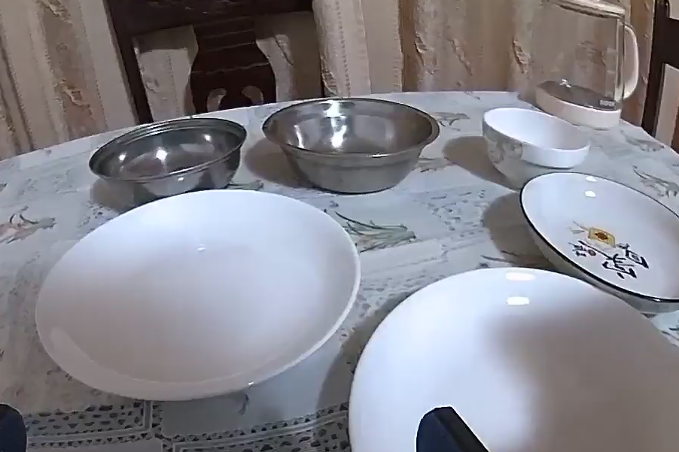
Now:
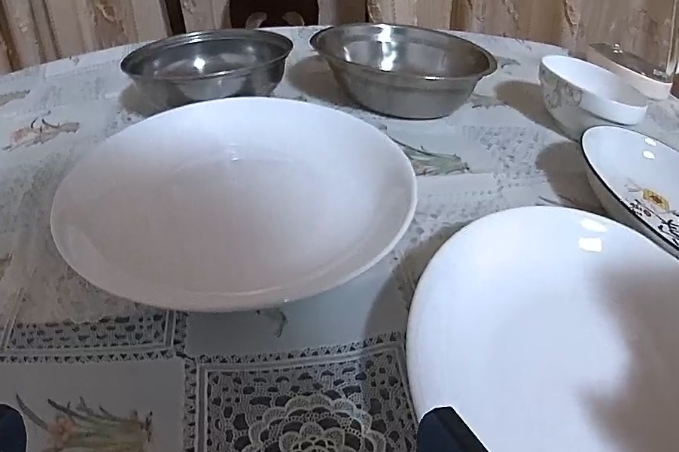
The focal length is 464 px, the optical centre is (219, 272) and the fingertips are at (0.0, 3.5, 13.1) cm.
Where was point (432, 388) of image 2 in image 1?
[371, 450]
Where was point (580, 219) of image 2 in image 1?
[512, 277]
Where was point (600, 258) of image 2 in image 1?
[529, 312]
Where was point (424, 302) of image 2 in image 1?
[363, 376]
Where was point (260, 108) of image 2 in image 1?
[218, 203]
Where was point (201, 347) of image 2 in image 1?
[175, 429]
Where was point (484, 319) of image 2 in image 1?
[423, 382]
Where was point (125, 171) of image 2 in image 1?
[99, 271]
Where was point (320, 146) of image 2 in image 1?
[273, 234]
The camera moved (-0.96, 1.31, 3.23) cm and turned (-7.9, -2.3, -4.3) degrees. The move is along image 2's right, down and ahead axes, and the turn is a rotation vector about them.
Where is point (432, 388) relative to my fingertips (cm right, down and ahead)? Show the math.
In image 1: (371, 450)
Lens distortion: too large to triangulate
Depth by eye ≈ 14.4 cm
Right of the camera ≈ 7.3 cm
Down from the camera ≈ 4.0 cm
Offset = (right, down, depth) − fingertips = (7.3, 4.0, 14.4) − (0.0, 3.5, 13.1) = (7.3, 0.5, 1.3) cm
Between the fingers? no
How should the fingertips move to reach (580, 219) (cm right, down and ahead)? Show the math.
In image 1: (512, 277)
Lens distortion: too large to triangulate
Depth by eye ≈ 19.2 cm
Right of the camera ≈ 19.3 cm
Down from the camera ≈ -2.9 cm
Offset = (right, down, depth) − fingertips = (19.3, -2.9, 19.2) − (0.0, 3.5, 13.1) = (19.3, -6.4, 6.1) cm
Between the fingers? no
